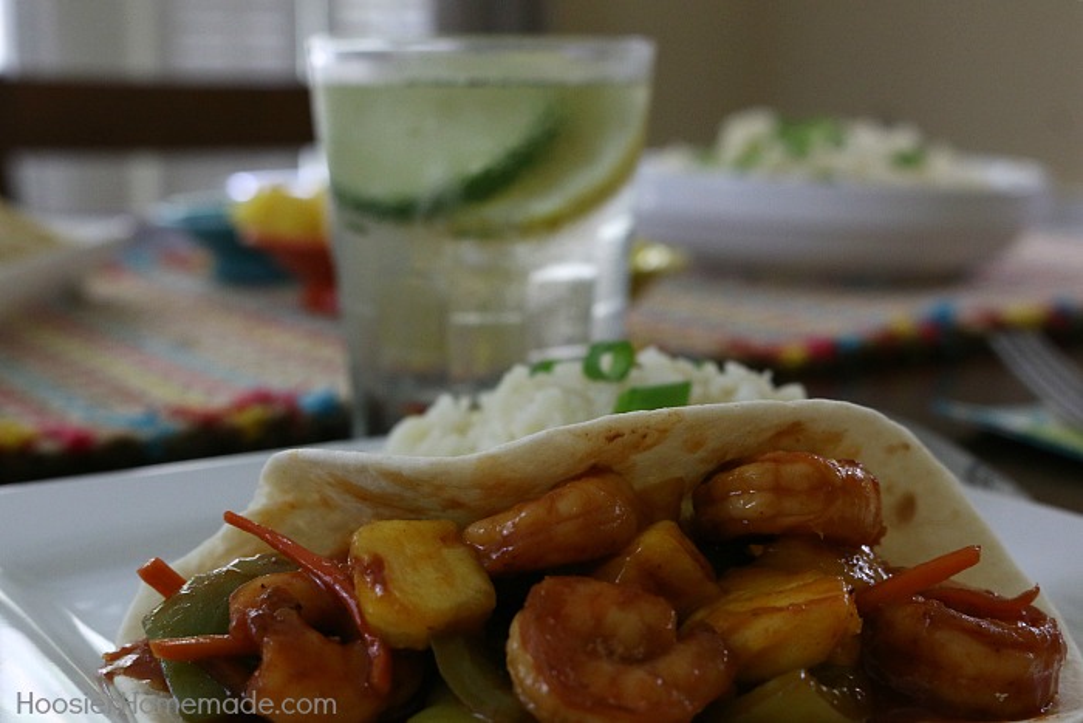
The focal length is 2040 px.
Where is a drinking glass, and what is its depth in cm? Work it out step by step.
Position in the image: (475, 203)
Edges: (379, 432), (534, 36)
Apparent size = √((534 − 379)² + (432 − 36)²) = 425 px
Physical size ≈ 11.0 cm
Distance = focal length × physical size / apparent size = 2040 × 11.0 / 425 = 52.8 cm
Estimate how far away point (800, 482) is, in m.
0.35
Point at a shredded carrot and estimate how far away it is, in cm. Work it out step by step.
Position in the image: (331, 584)
Edges: (229, 511), (390, 688)
Apparent size = √((390 − 229)² + (688 − 511)²) = 239 px
Physical size ≈ 4.1 cm
Distance = focal length × physical size / apparent size = 2040 × 4.1 / 239 = 35.0 cm
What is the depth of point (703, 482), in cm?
36.7
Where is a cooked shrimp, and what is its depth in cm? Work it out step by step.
Position in the image: (792, 499)
Edges: (693, 497), (879, 502)
Apparent size = √((879 − 693)² + (502 − 497)²) = 186 px
Physical size ≈ 3.2 cm
Distance = focal length × physical size / apparent size = 2040 × 3.2 / 186 = 35.1 cm
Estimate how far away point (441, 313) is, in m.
0.53
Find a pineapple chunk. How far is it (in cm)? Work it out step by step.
Position in the image: (782, 620)
Edges: (690, 623), (857, 616)
Apparent size = √((857 − 690)² + (623 − 616)²) = 167 px
Physical size ≈ 2.7 cm
Distance = focal length × physical size / apparent size = 2040 × 2.7 / 167 = 33.0 cm
